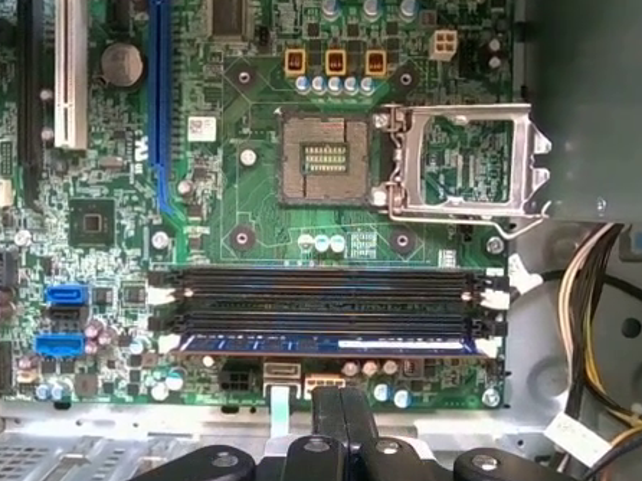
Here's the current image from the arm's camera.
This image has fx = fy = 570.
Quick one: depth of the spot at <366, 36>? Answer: 264 millimeters
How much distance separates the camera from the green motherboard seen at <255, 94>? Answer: 265 millimeters
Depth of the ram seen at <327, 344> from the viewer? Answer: 251 millimeters
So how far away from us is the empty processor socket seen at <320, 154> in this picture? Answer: 266 millimeters
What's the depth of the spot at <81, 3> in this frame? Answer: 254 millimeters
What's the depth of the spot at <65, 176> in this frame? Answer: 267 millimeters
